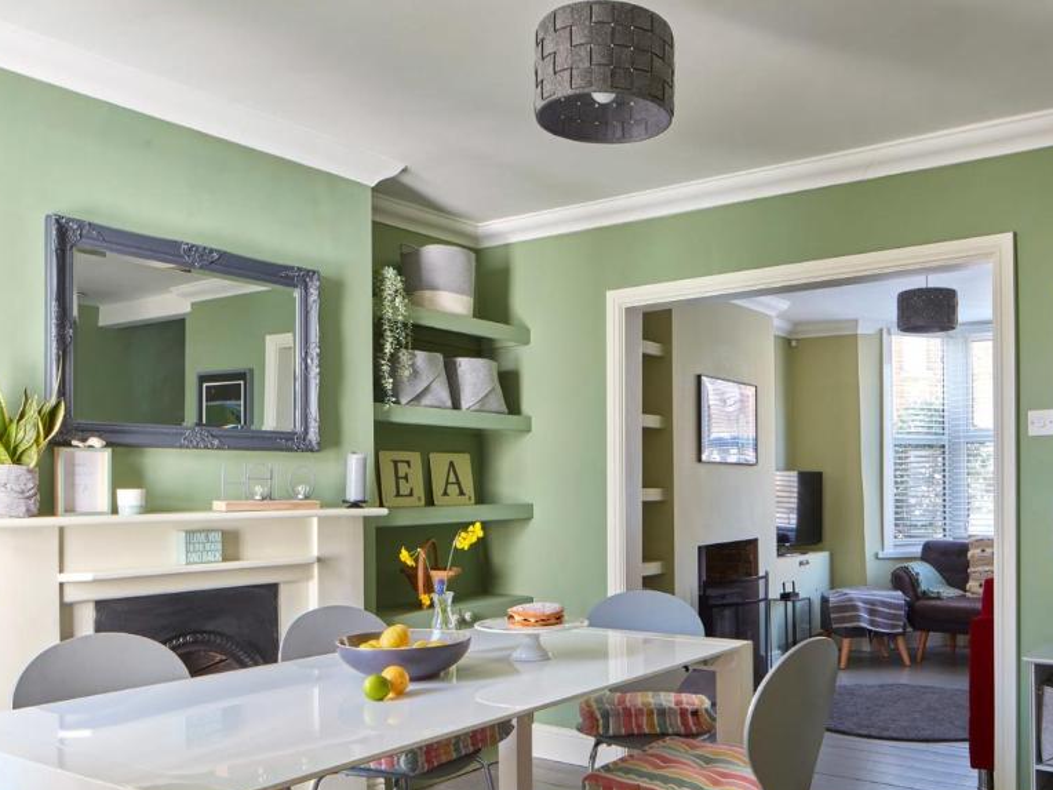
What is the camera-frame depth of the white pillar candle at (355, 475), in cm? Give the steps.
Edge pixels: (355, 451), (355, 505)
Actual size parallel to the image plane ≈ 21.0 cm
Size in pixels = 505 − 451 = 54 px
Focal length ≈ 960 px
Depth = focal length × actual size / size in pixels = 960 × 21.0 / 54 = 373.3 cm
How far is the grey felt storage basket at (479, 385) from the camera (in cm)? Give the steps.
Edge pixels: (452, 359), (507, 412)
Actual size parallel to the image plane ≈ 36.5 cm
Size in pixels = √((507 − 452)² + (412 − 359)²) = 76 px
Depth = focal length × actual size / size in pixels = 960 × 36.5 / 76 = 461.1 cm
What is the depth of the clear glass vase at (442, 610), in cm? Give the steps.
Edge pixels: (442, 592), (445, 633)
Actual size parallel to the image plane ≈ 11.4 cm
Size in pixels = √((445 − 442)² + (633 − 592)²) = 41 px
Depth = focal length × actual size / size in pixels = 960 × 11.4 / 41 = 266.9 cm
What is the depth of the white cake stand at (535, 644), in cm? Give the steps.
Edge pixels: (475, 623), (587, 626)
Actual size parallel to the image plane ≈ 30.9 cm
Size in pixels = √((587 − 475)² + (626 − 623)²) = 112 px
Depth = focal length × actual size / size in pixels = 960 × 30.9 / 112 = 264.9 cm
